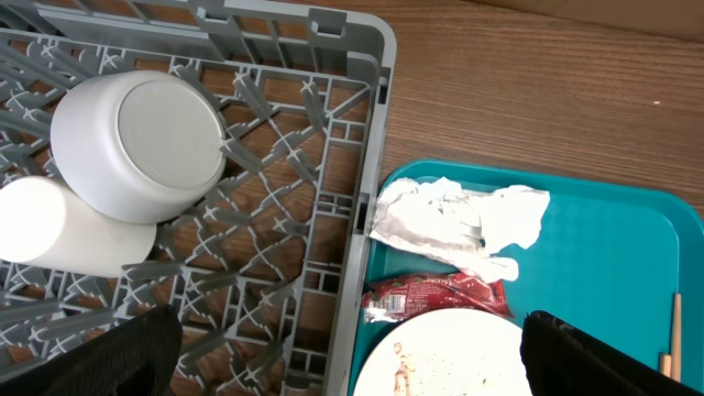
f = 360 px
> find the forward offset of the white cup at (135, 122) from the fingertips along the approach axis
164mm
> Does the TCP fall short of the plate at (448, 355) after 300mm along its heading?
no
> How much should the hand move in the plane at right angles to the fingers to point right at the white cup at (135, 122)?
145mm to the left; 13mm up
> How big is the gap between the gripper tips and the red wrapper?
234mm
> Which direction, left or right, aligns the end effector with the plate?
right
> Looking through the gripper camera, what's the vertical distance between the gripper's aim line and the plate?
192mm down
